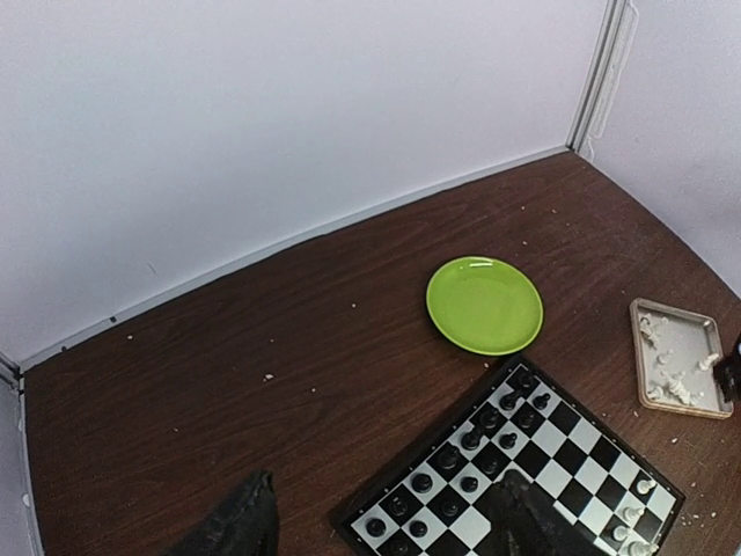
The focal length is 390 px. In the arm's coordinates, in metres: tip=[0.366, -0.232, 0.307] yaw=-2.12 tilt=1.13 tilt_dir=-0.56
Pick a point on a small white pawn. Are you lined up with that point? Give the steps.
Small white pawn: at (644, 487)
Spot straight below the gripper: (377, 545)
Offset right in the picture ≈ 0.289 m
Offset up in the picture ≈ 0.027 m
Picture right, in the arm's axes = (cos(yaw), sin(yaw)) = (cos(-2.12), sin(-2.12)) = (-0.522, -0.853)
Picture up, in the arm's axes = (-sin(yaw), cos(yaw)) = (0.853, -0.522)
Move = offset right × picture right + offset up × picture up = 0.289 × (-0.522, -0.853) + 0.027 × (0.853, -0.522) = (-0.128, -0.261) m
Target = tip + move = (0.366, -0.232) + (-0.128, -0.261) = (0.238, -0.493) m
Length of the move = √((-0.128)² + (-0.261)²) = 0.291 m
Lined up (within 0.02 m)? 0.291 ≥ 0.02, so no
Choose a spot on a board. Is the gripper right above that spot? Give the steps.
Board: at (564, 451)
Spot straight below the gripper: (377, 545)
Offset right in the picture ≈ 0.196 m
Offset up in the picture ≈ 0.084 m
Picture right, in the arm's axes = (cos(yaw), sin(yaw)) = (cos(-2.12), sin(-2.12)) = (-0.522, -0.853)
Picture up, in the arm's axes = (-sin(yaw), cos(yaw)) = (0.853, -0.522)
Move = offset right × picture right + offset up × picture up = 0.196 × (-0.522, -0.853) + 0.084 × (0.853, -0.522) = (-0.031, -0.211) m
Target = tip + move = (0.366, -0.232) + (-0.031, -0.211) = (0.335, -0.443) m
Length of the move = √((-0.031)² + (-0.211)²) = 0.213 m
Lined up (within 0.02 m)? 0.213 ≥ 0.02, so no
